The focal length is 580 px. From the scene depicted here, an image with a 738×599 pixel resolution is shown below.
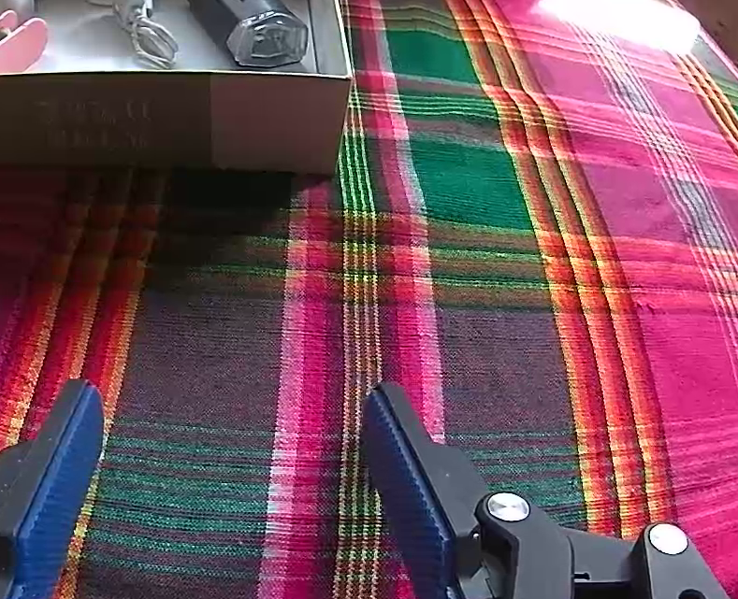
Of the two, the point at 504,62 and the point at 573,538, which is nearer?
the point at 573,538

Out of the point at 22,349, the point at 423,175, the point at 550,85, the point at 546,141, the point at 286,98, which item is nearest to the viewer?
the point at 22,349

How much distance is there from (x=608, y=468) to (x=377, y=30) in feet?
0.627

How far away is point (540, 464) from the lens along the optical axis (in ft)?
0.438

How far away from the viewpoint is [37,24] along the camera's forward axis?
0.170 meters

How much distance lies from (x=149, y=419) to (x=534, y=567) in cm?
8.8

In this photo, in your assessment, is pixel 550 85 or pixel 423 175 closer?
pixel 423 175

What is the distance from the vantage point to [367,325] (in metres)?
0.146

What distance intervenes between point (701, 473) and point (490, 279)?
0.282 feet

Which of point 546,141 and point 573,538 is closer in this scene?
point 573,538

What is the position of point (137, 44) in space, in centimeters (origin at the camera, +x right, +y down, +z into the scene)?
(-8.4, -9.7, 19.0)

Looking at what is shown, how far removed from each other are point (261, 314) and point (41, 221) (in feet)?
0.227

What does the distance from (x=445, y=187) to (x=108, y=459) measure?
0.124 meters

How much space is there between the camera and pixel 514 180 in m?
0.188

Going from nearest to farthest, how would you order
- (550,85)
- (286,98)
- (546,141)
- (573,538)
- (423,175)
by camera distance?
1. (573,538)
2. (286,98)
3. (423,175)
4. (546,141)
5. (550,85)

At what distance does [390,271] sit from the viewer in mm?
156

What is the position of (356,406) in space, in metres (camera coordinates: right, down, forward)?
(-0.002, 0.025, 0.133)

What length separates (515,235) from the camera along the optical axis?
0.174m

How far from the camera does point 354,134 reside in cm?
18.4

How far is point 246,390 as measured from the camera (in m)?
0.129

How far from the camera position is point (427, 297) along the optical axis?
6.06 inches

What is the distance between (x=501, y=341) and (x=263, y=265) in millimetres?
66

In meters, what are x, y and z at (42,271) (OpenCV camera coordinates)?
(-0.085, -0.006, 0.133)
